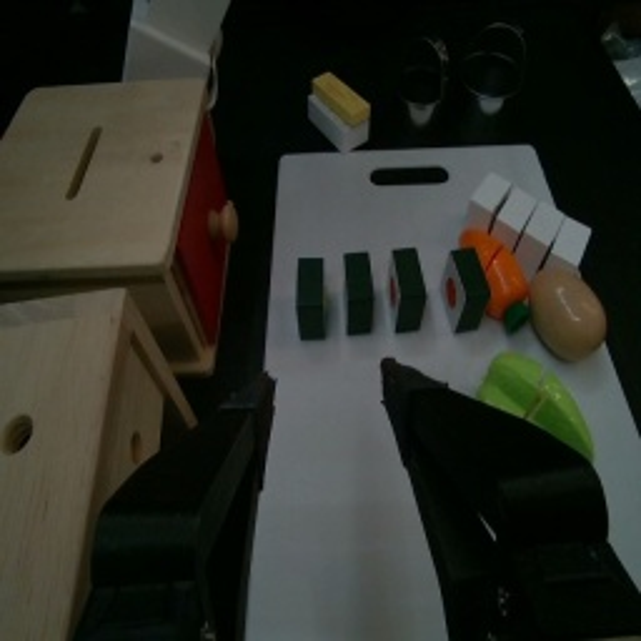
Question: Would you say the point at <96, 156> or the white cutting board @ <376, 229> is farther from the camera?
Answer: The white cutting board @ <376, 229>.

Question: Would you say the point at <171, 311> or the point at <504, 131> is farther from the camera?
Answer: The point at <504, 131>.

Question: Would you say the point at <557, 301> or the point at <6, 411> is farther from the camera?
Answer: The point at <557, 301>.

Question: Give me the range from the camera to the point at <532, 291>. Say it as you would aloud.
Answer: Three hundred eight millimetres.

Question: please estimate depth for the point at <379, 321>
Say it as you would aloud.
Answer: Three hundred thirty-two millimetres.

Question: How much is the distance from the white cutting board @ <376, 229> to the point at <96, 156>? Say it as you would aloud.
Answer: Two hundred thirty-eight millimetres.

Question: The point at <504, 131> from the point at <6, 411>, distance? Say it as you would aloud.
Answer: Four hundred seventy-seven millimetres.

Question: Estimate how far the point at <557, 301> lies from the point at <379, 321> in the physical scene. Say it as you would aloud.
Answer: One hundred thirty-four millimetres.

